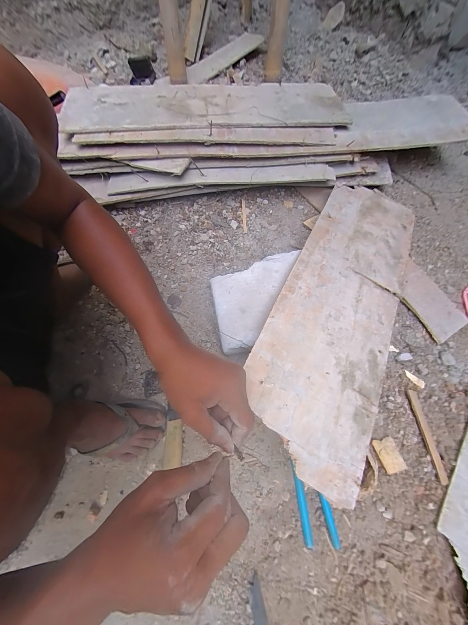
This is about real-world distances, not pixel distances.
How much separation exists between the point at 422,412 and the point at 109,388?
2.234 ft

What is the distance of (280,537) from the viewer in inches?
15.43

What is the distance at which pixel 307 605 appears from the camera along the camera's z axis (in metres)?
0.366

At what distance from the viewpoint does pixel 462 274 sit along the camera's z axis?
0.591 metres

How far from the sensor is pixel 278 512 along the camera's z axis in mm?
406

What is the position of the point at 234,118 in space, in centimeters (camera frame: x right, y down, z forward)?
(0.2, -56.4, 62.7)

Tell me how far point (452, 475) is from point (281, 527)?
346 millimetres

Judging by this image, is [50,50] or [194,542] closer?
[194,542]

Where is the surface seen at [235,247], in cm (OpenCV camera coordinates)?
(0.5, -18.4, 61.4)

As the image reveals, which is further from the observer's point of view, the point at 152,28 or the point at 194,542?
the point at 152,28

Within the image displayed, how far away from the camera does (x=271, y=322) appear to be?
1.333 ft

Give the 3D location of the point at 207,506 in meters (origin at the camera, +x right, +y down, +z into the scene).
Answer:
(-0.020, 0.152, 0.169)

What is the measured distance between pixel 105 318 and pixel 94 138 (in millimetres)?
493

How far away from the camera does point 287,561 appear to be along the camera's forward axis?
0.380m

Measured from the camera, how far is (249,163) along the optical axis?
0.627 meters

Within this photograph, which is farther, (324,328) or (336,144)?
(336,144)

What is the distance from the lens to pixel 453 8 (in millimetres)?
859

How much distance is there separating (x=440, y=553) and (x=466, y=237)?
0.773m

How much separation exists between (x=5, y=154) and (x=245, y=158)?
0.577 m

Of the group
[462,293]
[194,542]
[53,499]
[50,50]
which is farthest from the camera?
[50,50]

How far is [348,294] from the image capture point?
0.483 meters

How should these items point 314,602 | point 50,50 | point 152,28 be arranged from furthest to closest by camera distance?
point 152,28
point 50,50
point 314,602

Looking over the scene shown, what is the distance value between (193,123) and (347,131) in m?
0.471
